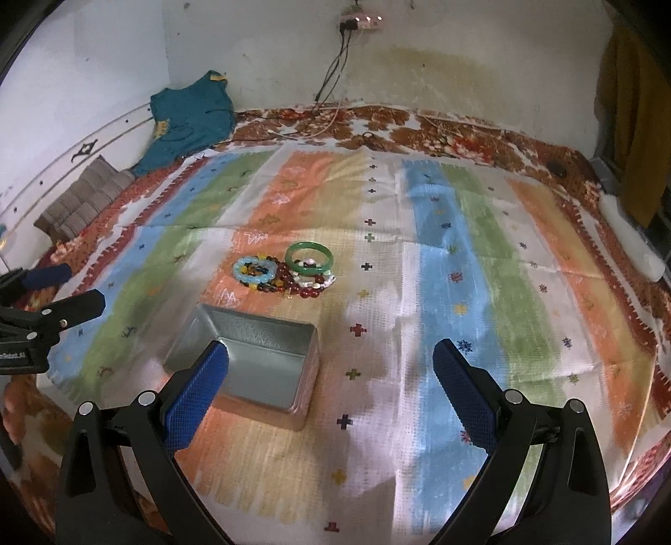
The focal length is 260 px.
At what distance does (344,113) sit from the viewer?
874 mm

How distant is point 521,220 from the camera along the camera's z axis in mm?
481

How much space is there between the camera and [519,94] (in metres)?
0.65

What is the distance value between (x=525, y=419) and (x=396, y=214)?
452 millimetres

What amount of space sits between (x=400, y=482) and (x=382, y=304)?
22.1 cm

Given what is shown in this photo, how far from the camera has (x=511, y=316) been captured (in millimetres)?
313

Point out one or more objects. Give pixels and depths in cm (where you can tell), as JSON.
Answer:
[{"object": "green bangle", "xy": [309, 255]}, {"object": "light-blue bead bracelet", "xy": [255, 269]}, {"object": "empty open metal tin", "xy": [252, 361], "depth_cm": 27.4}]

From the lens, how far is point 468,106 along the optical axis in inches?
30.51

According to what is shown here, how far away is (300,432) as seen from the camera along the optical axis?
0.727ft

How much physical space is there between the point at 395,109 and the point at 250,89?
653mm

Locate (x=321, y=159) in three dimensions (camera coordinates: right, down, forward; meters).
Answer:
(-0.036, -0.312, 0.649)

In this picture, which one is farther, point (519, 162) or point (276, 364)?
point (519, 162)

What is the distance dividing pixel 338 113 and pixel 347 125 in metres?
0.11

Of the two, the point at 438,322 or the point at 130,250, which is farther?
the point at 130,250

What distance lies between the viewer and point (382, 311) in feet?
1.07

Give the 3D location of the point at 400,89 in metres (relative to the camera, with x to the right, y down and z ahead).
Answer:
(0.259, -0.734, 0.808)

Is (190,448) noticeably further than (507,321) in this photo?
No

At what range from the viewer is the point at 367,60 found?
2.443ft
